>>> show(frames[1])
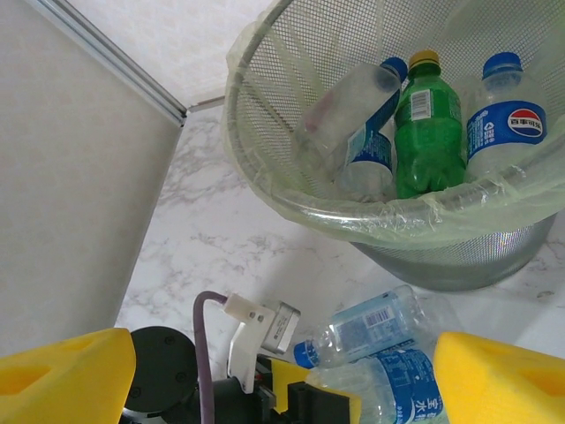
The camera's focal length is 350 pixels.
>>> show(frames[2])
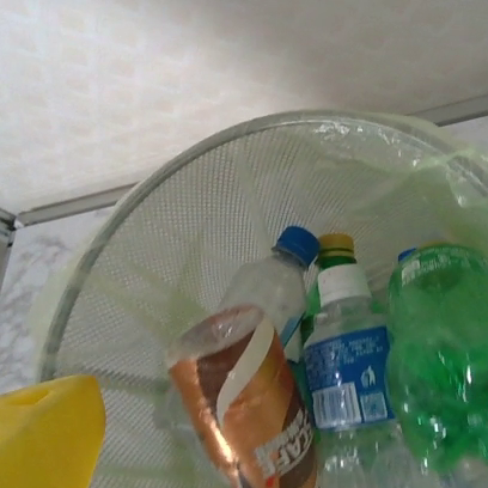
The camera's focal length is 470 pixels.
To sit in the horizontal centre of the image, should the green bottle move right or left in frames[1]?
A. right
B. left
B.
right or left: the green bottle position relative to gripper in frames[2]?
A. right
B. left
A.
